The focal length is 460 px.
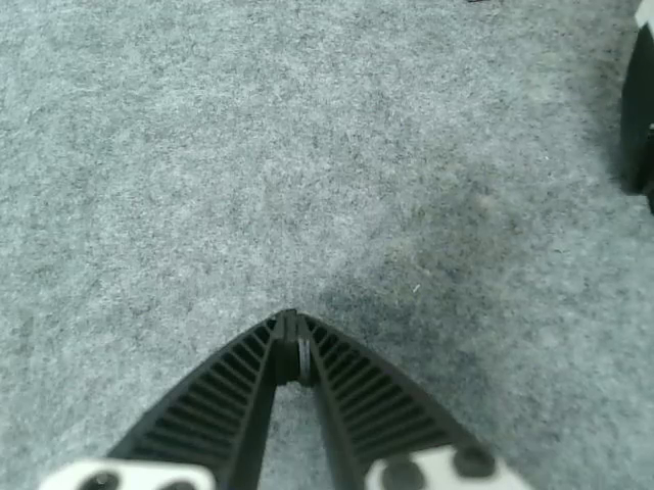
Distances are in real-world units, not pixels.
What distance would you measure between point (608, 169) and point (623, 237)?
30 millimetres

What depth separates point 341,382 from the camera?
0.319ft

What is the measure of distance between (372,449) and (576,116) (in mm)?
184

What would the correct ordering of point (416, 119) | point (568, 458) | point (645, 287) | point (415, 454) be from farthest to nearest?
point (416, 119), point (645, 287), point (568, 458), point (415, 454)

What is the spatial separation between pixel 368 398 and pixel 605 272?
5.17 inches

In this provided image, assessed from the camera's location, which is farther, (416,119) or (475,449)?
(416,119)

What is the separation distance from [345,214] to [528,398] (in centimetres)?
9.4

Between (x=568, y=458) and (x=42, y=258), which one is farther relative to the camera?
(x=42, y=258)

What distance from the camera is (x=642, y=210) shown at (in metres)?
0.18

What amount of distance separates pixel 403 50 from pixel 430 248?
0.10 metres

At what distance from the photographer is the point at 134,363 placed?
0.17 meters

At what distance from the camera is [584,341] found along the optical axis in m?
0.17

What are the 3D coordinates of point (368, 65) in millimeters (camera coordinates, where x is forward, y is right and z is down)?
(217, 20, -84)

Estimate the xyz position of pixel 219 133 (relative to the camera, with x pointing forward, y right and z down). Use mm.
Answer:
(204, -47, -49)

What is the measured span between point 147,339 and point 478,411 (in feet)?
0.39

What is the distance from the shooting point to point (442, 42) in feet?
0.73

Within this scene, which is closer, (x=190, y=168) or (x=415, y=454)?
(x=415, y=454)

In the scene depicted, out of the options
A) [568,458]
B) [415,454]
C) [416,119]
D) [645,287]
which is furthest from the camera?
[416,119]

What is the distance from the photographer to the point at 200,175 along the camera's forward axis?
7.73 inches

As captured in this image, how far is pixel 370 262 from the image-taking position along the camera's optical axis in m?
0.18

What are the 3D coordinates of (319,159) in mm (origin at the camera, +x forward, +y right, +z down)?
(198, -3, -37)

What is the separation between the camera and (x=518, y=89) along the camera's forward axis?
20.9 cm

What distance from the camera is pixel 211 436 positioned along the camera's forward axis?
82 millimetres
